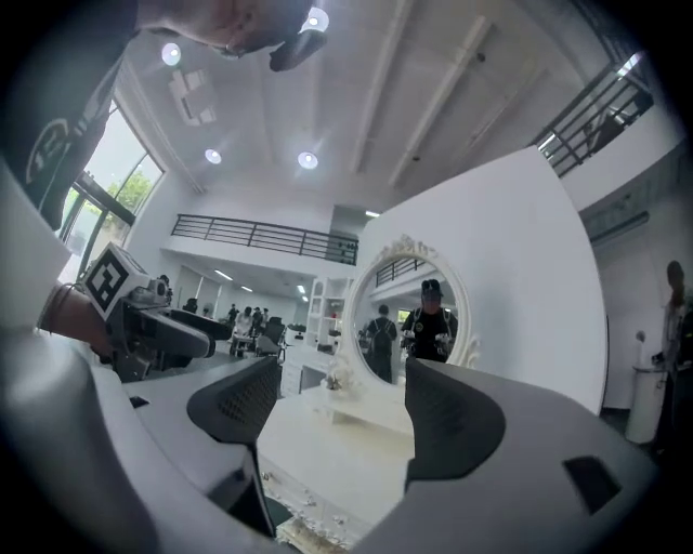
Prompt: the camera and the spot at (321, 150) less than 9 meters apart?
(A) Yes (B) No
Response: A

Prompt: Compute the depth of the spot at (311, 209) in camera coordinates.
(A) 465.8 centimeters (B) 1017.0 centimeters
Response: A

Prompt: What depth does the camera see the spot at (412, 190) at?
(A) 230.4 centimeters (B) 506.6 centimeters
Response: B

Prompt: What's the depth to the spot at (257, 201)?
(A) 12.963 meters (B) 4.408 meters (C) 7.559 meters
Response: B

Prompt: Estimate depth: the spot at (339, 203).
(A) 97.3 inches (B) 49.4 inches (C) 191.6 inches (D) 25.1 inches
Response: C

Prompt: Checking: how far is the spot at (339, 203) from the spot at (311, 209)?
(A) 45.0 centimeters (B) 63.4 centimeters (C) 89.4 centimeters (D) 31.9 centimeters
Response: C

